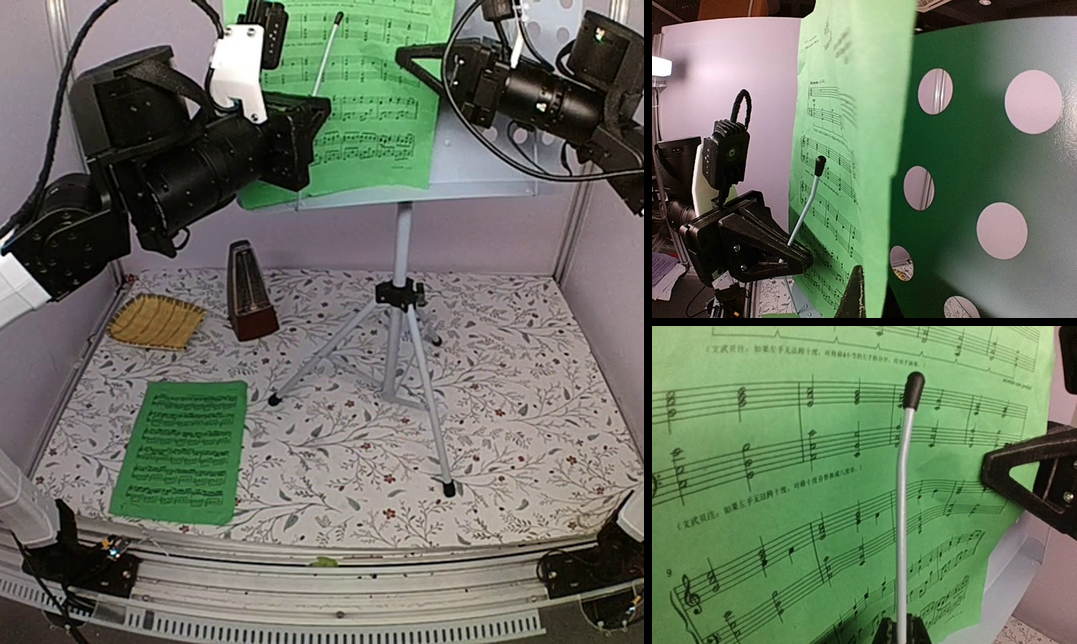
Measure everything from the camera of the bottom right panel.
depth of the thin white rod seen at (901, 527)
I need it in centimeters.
8.4
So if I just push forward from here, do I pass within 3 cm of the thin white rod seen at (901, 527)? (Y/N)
N
